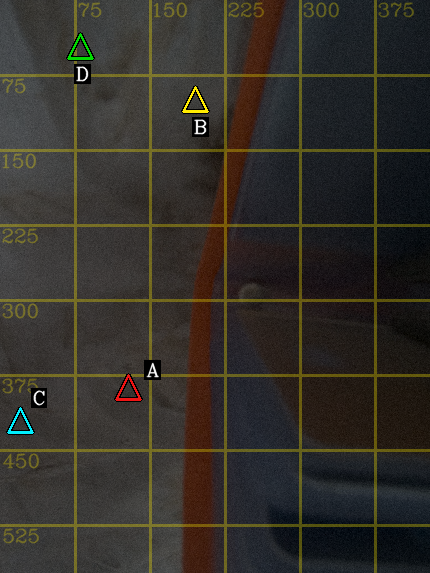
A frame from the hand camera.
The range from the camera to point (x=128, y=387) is 13 cm.
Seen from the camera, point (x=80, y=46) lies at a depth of 7 cm.
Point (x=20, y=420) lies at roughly 14 cm from the camera.
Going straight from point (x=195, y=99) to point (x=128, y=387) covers 10 cm.
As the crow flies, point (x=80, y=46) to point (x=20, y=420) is 13 cm.
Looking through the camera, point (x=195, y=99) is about 7 cm away.
